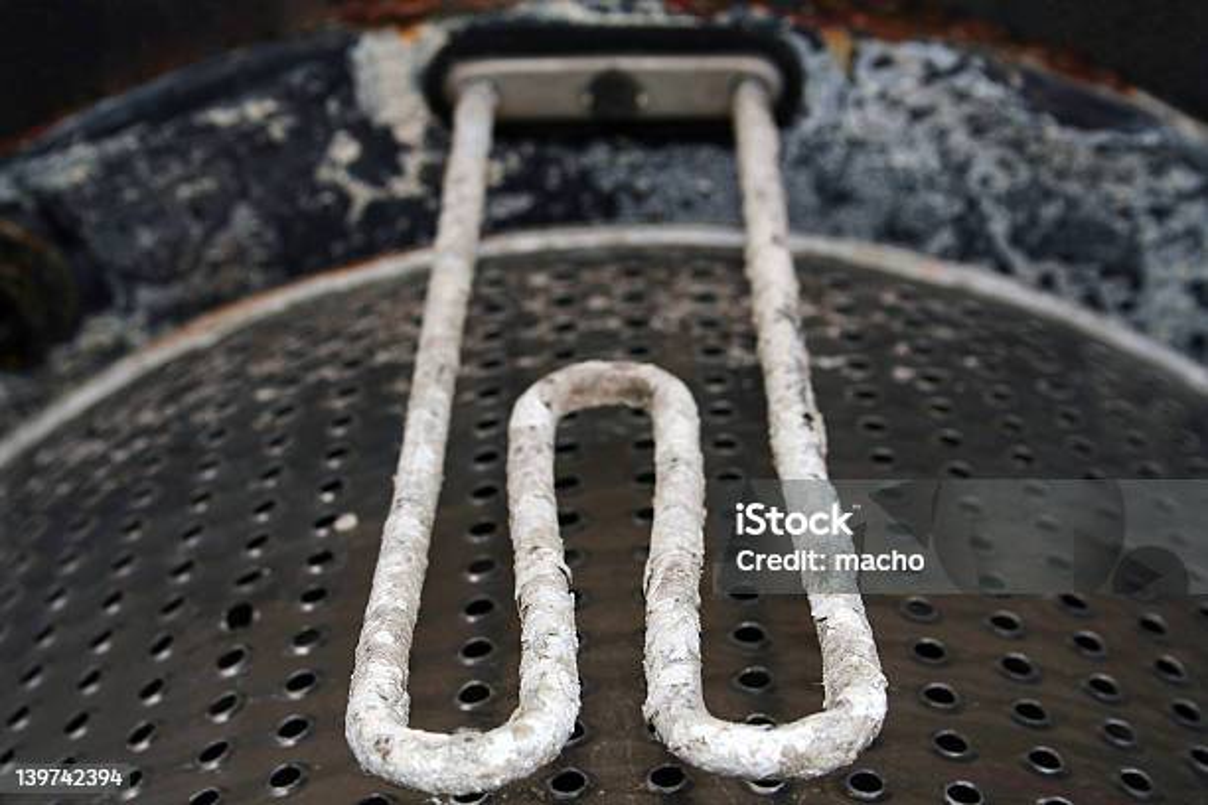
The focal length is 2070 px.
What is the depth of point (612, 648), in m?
0.325
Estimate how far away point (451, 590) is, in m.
0.341
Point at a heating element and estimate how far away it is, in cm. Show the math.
Position in the image: (537, 490)
Endpoints: (555, 756), (620, 58)
Span in pixels = √((620 − 555)² + (756 − 58)²) = 701 px
True span ≈ 10.7 cm
Depth = focal length × true span / span in pixels = 2070 × 10.7 / 701 = 31.6 cm
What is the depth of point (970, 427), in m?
0.376
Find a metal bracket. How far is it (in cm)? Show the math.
Position in the image: (614, 87)
Endpoints: (445, 87), (780, 83)
Span in pixels = √((780 − 445)² + (87 − 83)²) = 335 px
True span ≈ 7.2 cm
Depth = focal length × true span / span in pixels = 2070 × 7.2 / 335 = 44.5 cm
